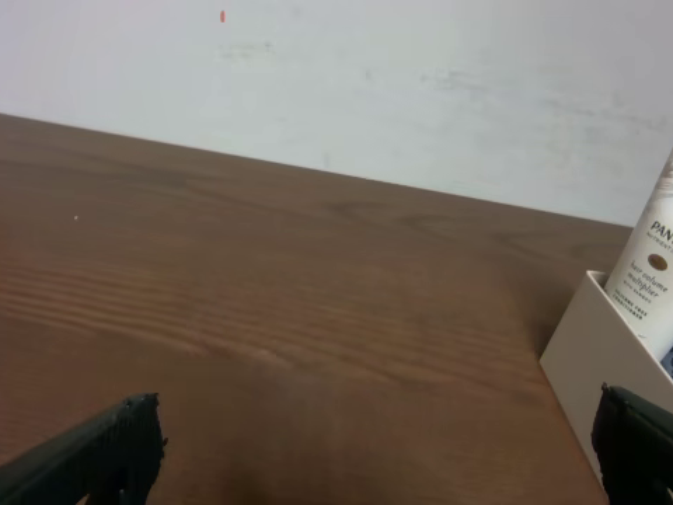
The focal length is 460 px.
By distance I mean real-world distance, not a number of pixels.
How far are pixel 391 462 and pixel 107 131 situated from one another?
564 mm

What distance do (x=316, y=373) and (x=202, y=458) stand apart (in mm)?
92

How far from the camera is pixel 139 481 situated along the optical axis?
8.9 centimetres

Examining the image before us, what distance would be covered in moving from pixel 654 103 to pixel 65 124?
747mm

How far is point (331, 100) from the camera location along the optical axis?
22.21 inches

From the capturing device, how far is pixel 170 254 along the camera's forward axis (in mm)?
415

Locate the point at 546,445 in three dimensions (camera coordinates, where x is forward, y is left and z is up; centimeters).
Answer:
(29.1, -13.9, -12.8)

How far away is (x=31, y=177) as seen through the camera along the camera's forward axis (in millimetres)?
497

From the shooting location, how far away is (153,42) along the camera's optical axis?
55.2cm

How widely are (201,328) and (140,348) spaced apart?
42mm

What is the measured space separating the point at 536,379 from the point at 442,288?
0.392 ft

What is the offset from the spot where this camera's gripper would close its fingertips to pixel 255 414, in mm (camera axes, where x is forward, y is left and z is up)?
(191, 56, -67)

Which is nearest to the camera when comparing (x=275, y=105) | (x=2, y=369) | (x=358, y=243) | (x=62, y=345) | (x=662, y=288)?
(x=662, y=288)

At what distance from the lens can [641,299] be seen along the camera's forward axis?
0.863ft

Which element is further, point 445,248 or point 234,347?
point 445,248

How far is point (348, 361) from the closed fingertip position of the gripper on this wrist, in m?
0.242

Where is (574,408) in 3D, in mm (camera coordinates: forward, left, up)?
(305, -166, -109)

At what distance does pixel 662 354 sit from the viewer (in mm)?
269

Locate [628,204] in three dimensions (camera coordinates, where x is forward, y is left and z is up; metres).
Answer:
(0.592, -0.400, 0.066)

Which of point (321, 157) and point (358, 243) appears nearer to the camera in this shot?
point (358, 243)

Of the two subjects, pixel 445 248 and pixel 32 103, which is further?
pixel 32 103

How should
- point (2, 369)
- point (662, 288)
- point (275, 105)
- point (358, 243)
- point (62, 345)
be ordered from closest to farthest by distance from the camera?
point (662, 288), point (2, 369), point (62, 345), point (358, 243), point (275, 105)

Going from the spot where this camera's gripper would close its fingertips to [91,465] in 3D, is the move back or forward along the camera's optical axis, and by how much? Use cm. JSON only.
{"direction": "back", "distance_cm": 1.9}

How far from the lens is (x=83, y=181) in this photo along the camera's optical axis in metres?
0.503

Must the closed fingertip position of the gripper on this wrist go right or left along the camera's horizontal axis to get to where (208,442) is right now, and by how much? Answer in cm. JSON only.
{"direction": "left", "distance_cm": 8.0}

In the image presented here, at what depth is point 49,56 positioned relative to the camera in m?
0.576

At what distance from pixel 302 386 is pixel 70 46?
1.693 ft
